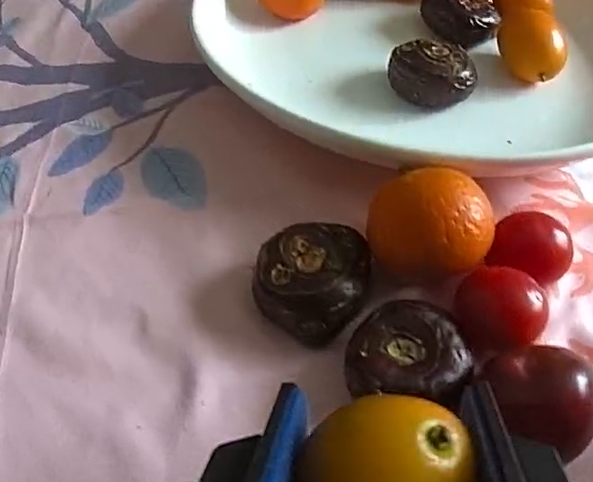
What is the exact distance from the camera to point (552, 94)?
25.6 centimetres

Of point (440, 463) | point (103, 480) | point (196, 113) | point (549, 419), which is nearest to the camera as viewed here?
point (440, 463)

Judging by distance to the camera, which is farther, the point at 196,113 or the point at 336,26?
the point at 336,26

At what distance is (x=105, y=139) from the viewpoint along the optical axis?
0.253m

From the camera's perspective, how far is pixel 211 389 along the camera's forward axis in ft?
0.579

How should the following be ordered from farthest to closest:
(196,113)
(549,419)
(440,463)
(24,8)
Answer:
1. (24,8)
2. (196,113)
3. (549,419)
4. (440,463)

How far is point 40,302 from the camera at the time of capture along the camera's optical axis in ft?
0.652

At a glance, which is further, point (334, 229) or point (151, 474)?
point (334, 229)

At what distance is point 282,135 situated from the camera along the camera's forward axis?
247 millimetres

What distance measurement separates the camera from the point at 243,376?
179 millimetres

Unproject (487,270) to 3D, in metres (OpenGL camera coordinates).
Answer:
(0.062, -0.010, -0.173)

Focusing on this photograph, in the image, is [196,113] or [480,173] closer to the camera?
[480,173]

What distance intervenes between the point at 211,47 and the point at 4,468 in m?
0.188

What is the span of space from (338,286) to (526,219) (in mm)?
71

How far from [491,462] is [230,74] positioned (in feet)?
0.592

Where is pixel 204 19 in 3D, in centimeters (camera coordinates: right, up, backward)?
(-4.7, 10.7, -25.5)

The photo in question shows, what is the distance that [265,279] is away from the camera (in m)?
0.182

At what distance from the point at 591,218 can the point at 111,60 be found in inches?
10.33

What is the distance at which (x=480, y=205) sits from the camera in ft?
0.576

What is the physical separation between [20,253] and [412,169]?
0.533 feet

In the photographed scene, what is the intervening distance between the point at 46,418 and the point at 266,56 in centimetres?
19.6

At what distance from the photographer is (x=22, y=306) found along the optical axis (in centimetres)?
19.8

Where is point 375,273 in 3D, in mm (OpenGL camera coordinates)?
(28, -11, -195)
